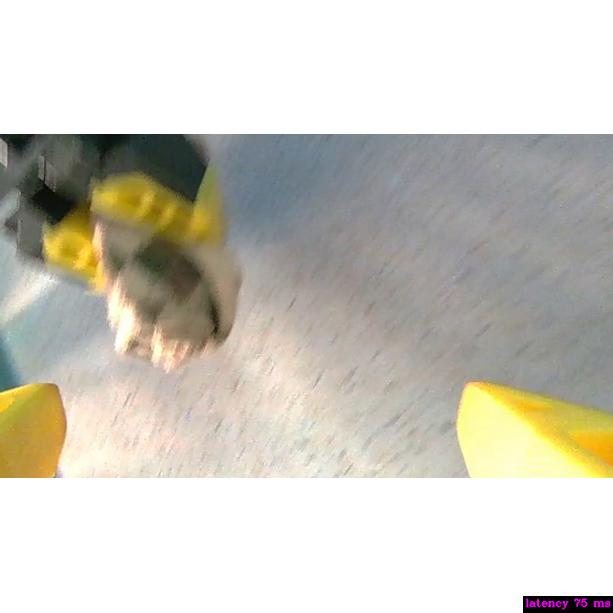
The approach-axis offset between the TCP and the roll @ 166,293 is 7.4 cm.
